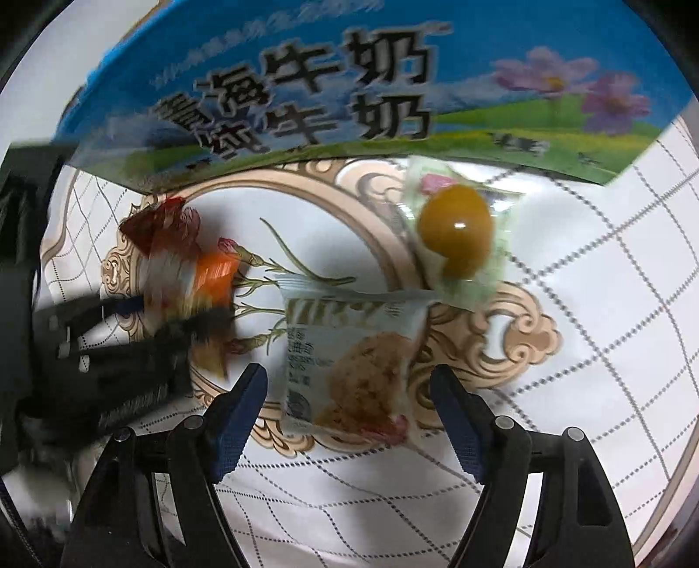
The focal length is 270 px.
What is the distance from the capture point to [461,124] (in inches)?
3.10

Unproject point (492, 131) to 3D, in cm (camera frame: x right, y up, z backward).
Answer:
(5.6, 6.3, -7.9)

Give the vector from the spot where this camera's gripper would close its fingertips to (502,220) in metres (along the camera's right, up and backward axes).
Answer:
(0.062, 0.067, 0.035)

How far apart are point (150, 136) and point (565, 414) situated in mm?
242

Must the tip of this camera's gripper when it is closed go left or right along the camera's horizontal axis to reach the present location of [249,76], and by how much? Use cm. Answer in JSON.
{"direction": "left", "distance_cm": 3.3}

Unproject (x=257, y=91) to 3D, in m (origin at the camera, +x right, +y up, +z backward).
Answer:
(-0.032, 0.072, -0.072)

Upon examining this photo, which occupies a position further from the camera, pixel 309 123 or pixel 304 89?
pixel 309 123

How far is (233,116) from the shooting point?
0.283ft

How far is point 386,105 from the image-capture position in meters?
0.077

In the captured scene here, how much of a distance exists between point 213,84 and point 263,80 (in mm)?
19

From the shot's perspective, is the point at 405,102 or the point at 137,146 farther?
the point at 137,146

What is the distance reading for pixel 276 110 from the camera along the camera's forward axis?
8.5 centimetres

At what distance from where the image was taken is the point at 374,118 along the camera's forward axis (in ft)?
0.284

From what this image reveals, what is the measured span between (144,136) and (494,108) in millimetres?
154

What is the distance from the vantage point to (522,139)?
76 millimetres

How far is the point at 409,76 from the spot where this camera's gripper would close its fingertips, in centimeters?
12.4

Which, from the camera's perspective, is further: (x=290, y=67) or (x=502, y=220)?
(x=502, y=220)

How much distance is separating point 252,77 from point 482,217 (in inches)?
3.88

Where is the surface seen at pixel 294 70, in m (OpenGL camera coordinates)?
(-0.017, 0.071, -0.062)

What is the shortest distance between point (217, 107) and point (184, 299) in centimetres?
10.3

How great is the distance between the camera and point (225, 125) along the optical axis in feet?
0.302

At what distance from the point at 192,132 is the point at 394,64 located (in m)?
0.095

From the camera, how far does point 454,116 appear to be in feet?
0.245

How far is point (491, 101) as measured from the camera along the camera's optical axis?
0.207 feet
